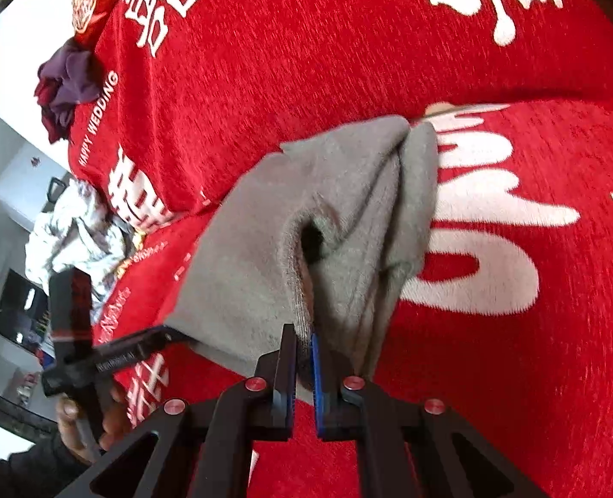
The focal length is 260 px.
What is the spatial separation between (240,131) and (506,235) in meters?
0.344

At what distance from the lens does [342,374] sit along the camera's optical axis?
0.084 meters

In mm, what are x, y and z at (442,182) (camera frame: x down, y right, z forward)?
(-55, 109, 187)

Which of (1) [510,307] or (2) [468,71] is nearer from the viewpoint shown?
(1) [510,307]

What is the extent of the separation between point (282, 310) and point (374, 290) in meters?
0.051

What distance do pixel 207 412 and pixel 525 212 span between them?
0.196 m

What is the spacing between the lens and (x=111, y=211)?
755mm

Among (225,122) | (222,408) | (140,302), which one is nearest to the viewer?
(222,408)

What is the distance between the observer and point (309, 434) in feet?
0.416

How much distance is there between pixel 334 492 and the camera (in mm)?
95

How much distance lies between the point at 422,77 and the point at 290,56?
0.146 m

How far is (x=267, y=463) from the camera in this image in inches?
4.99

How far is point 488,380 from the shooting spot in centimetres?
9.0

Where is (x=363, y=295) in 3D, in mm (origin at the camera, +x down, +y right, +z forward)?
(24, 30, 135)

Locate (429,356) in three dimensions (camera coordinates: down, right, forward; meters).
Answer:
(0.054, 0.063, 0.116)

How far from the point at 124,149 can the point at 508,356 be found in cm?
69.6

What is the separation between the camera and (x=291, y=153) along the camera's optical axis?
12.94 inches

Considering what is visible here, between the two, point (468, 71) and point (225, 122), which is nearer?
point (468, 71)

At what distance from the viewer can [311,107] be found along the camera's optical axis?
0.939 ft

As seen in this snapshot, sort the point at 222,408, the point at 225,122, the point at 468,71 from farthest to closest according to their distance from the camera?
the point at 225,122 > the point at 468,71 > the point at 222,408

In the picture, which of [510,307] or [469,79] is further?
[469,79]

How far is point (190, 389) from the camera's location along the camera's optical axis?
21.4cm

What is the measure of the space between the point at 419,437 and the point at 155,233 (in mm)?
848
